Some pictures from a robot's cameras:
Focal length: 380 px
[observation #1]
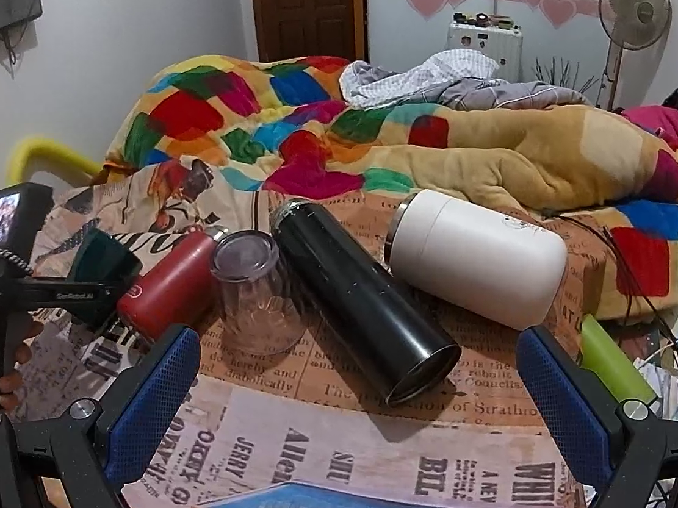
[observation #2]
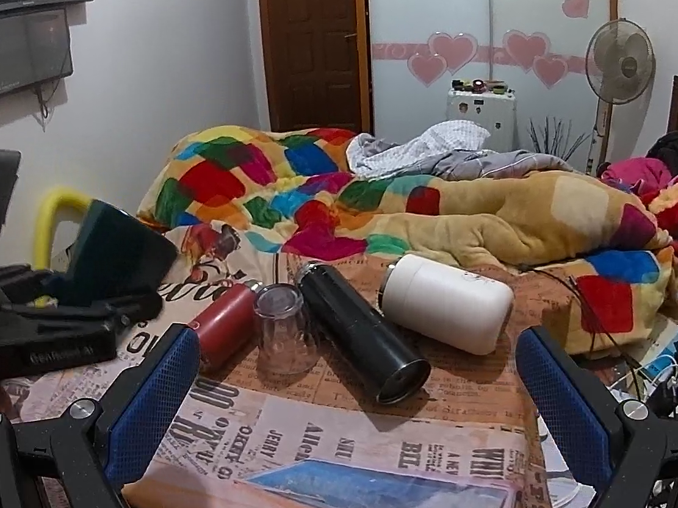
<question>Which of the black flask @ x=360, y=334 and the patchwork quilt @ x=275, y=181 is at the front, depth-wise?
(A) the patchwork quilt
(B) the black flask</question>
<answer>(B)</answer>
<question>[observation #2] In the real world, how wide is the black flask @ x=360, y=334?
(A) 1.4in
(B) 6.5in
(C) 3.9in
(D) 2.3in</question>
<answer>(D)</answer>
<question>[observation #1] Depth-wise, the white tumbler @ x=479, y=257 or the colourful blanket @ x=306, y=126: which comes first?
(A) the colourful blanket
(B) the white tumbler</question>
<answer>(B)</answer>
